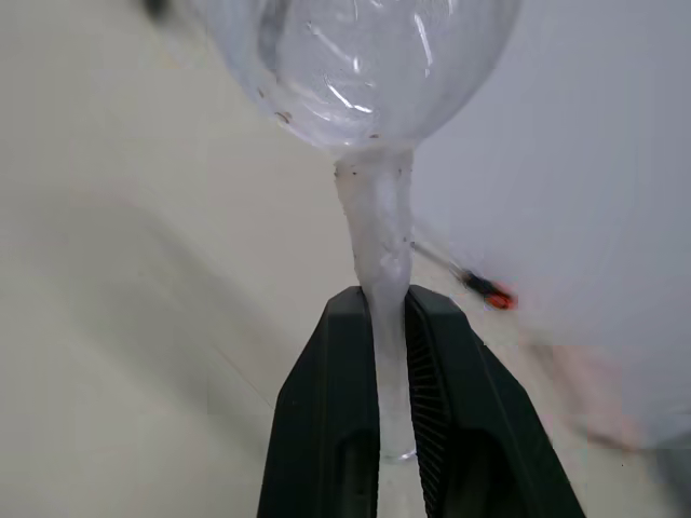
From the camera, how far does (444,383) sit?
6.4 centimetres

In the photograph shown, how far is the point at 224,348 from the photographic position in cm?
19.4

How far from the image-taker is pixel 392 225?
8.6 centimetres

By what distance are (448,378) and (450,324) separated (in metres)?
0.013

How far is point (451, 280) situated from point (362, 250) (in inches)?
17.86

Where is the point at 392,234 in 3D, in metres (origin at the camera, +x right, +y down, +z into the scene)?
(0.011, -0.005, 0.086)

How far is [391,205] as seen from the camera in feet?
0.280

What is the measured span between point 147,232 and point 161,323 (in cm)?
5.6

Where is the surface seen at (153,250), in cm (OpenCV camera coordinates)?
(-8.9, -0.4, 20.7)

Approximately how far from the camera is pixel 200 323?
0.642 feet

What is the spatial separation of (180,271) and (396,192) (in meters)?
0.155

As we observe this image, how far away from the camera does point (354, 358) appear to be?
0.218 ft

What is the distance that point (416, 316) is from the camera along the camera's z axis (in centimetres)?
8.1

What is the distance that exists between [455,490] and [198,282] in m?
0.175

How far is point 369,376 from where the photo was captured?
6.4 centimetres

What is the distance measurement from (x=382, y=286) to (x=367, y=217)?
0.047 feet

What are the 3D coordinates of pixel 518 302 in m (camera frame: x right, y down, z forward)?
(0.228, 0.054, 0.540)

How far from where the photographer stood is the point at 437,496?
6.8cm
